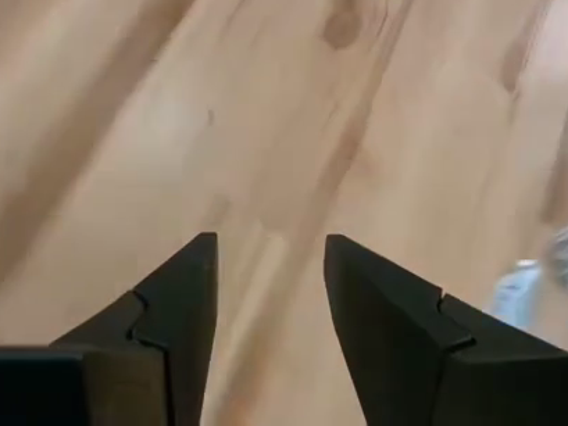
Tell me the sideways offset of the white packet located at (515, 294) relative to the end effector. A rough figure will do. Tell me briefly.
About 14 cm right.
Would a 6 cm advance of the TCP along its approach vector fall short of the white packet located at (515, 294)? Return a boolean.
true
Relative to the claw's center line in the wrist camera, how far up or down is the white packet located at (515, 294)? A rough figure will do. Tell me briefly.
A correction of 8 cm down.
